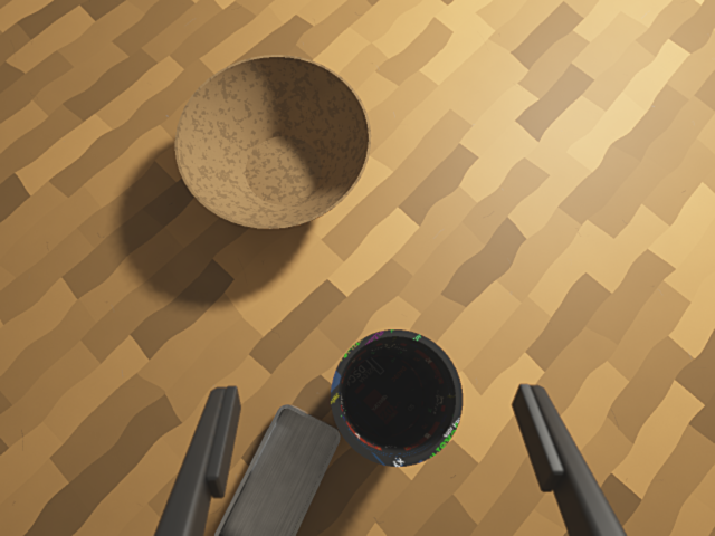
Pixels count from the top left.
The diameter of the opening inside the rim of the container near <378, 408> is 0.047 m.
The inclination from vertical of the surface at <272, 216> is 41 deg.
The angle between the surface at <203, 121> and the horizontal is 58 deg.
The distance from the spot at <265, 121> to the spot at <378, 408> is 0.190 m.
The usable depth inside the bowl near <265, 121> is 0.039 m.
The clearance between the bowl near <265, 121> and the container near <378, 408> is 0.073 m.
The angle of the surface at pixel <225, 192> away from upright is 40 deg.
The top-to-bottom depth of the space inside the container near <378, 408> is 0.077 m.
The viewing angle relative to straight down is 15 deg.
